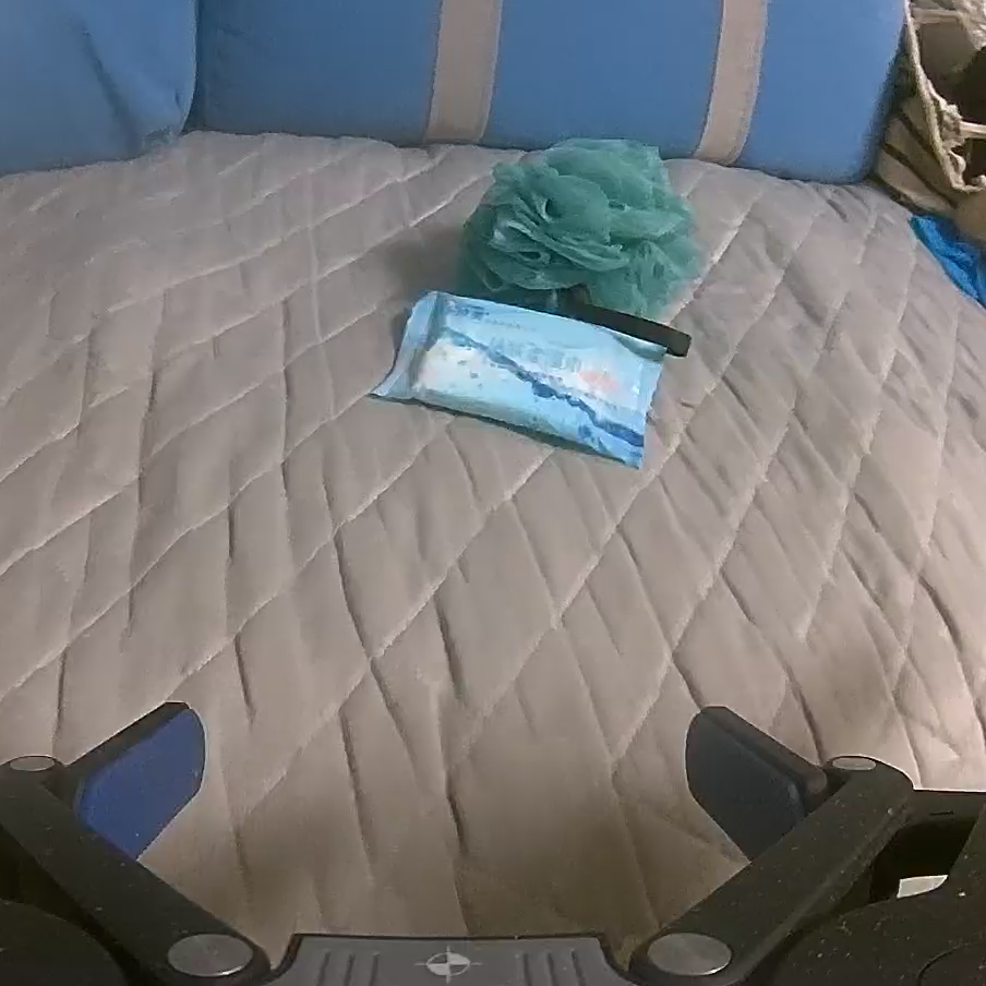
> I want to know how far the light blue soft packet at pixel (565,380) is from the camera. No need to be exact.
35 cm
